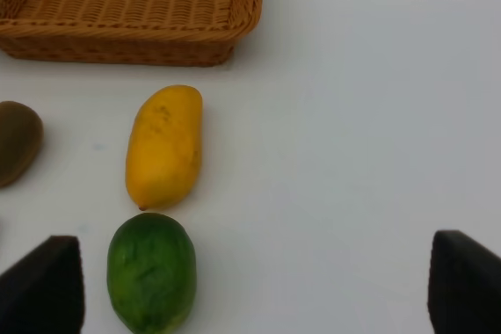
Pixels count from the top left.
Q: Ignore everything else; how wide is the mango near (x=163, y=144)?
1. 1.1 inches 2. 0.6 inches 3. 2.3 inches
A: 3
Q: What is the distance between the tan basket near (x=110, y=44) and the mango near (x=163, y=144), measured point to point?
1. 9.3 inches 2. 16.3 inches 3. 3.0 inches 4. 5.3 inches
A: 4
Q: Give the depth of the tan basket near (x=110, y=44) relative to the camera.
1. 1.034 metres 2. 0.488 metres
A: 2
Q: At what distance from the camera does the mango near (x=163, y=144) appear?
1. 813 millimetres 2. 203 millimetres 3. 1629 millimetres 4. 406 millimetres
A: 4
